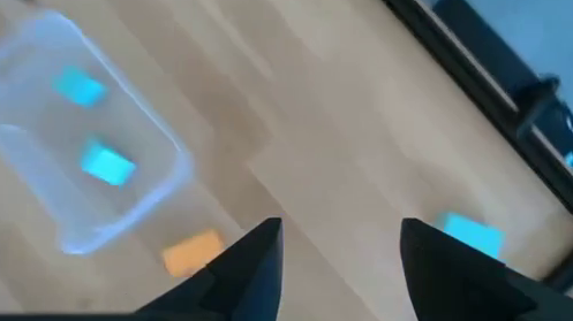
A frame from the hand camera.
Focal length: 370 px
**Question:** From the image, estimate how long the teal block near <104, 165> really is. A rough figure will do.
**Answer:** close to 0.05 m

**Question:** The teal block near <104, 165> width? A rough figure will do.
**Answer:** I'd put it at 0.03 m.

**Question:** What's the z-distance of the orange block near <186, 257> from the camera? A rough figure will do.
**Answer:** About 0.40 m.

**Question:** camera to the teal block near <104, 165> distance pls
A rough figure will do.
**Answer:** I'd estimate 0.39 m.

